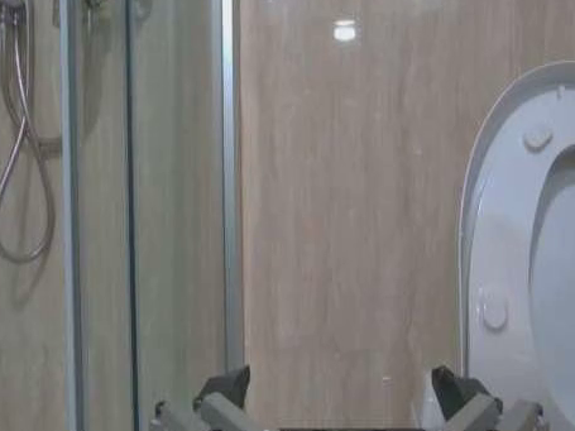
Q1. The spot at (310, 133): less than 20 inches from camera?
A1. no

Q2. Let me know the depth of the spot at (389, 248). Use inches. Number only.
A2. 32.6

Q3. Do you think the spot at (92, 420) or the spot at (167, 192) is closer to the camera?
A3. spot at (92, 420)

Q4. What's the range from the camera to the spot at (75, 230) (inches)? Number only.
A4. 15.4

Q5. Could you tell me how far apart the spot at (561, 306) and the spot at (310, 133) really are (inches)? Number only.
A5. 21.0

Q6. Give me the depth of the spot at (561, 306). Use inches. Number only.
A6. 21.9

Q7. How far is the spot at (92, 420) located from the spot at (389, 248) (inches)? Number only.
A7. 22.7

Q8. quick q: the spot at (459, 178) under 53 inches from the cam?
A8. yes

